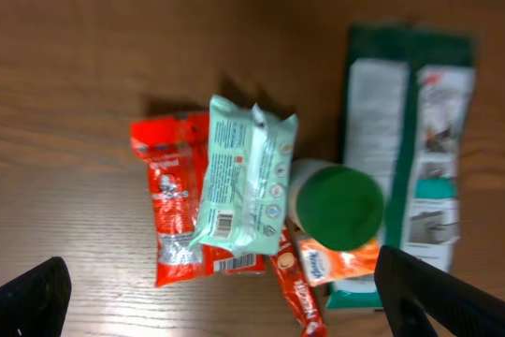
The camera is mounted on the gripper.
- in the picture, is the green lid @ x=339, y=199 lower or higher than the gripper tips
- higher
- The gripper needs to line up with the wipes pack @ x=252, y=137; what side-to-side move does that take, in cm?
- 3.0 centimetres right
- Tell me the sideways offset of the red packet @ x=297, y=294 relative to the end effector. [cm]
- 8.7 centimetres right
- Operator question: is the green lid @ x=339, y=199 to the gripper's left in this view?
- no
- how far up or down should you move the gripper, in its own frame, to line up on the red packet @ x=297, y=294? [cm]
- 18.7 centimetres down
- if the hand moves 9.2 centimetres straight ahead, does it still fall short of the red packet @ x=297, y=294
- yes
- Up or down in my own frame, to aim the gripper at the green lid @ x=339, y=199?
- down
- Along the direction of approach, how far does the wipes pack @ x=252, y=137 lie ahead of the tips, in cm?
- around 17.4 centimetres
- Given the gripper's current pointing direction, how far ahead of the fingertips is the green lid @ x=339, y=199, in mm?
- around 130 millimetres
